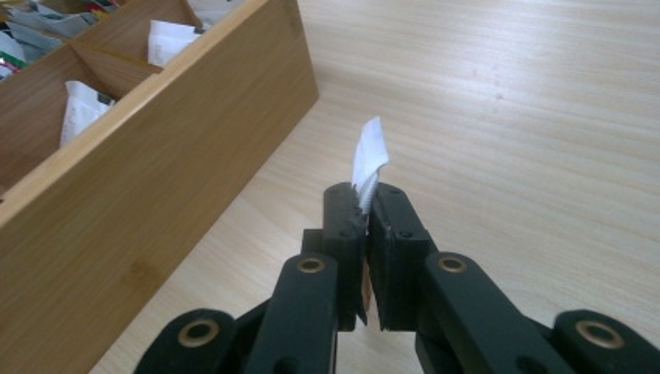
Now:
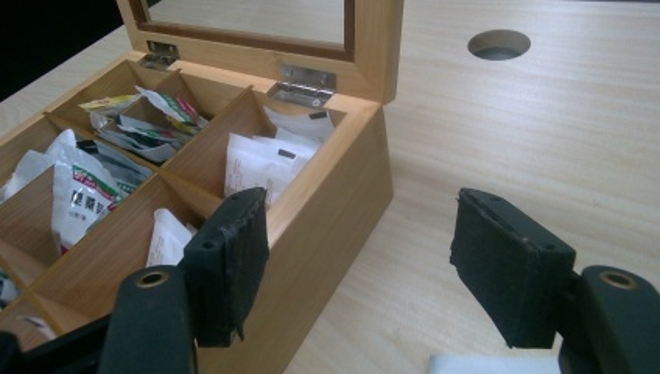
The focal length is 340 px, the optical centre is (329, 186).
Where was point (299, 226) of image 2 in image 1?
[198, 78]
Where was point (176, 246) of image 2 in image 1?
[89, 113]
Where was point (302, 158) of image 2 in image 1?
hidden
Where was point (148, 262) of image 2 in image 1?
[62, 135]
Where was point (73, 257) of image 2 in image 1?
out of view
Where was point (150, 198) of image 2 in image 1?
[60, 69]
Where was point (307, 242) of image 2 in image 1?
[211, 101]
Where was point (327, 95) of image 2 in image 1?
out of view
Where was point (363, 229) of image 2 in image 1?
[283, 119]
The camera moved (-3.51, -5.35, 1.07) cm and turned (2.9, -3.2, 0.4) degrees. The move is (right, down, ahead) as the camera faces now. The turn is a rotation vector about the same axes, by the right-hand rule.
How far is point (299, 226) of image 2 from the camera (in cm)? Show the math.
Match in image 1: (198, 78)
Lens distortion: small
With the camera's turn undone = (198, 78) rotated by (-2.9, 3.2, -0.4) degrees = (220, 99)
Shift in y = 99 - 226 = -127 px
Pixels from centre = 99 - 186 = -87 px
Depth = (focal length * move down - pixels from centre * move ahead) / shift = (340 * (-5.35) - (-87) * 1.07) / (-127) = (-1819 - (-93.09)) / (-127) = -1725.91 / (-127) = 13.6 cm
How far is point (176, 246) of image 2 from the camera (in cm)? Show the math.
Match in image 1: (89, 113)
Lens distortion: small
With the camera's turn undone = (89, 113) rotated by (-2.9, 3.2, -0.4) degrees = (118, 135)
Shift in y = 135 - 246 = -111 px
Pixels from centre = 135 - 186 = -51 px
Depth = (focal length * move down - pixels from centre * move ahead) / shift = (340 * (-5.35) - (-51) * 1.07) / (-111) = (-1819 - (-54.57)) / (-111) = -1764.43 / (-111) = 15.9 cm
